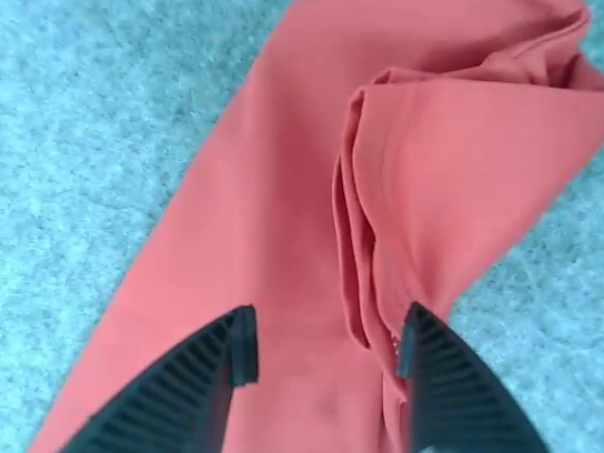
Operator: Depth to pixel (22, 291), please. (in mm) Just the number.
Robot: 218
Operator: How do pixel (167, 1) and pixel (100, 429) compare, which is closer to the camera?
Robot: pixel (100, 429)
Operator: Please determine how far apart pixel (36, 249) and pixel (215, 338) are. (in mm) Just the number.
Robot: 139
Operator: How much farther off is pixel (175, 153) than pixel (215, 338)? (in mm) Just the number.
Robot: 90
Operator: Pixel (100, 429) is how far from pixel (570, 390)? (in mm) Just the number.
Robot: 196
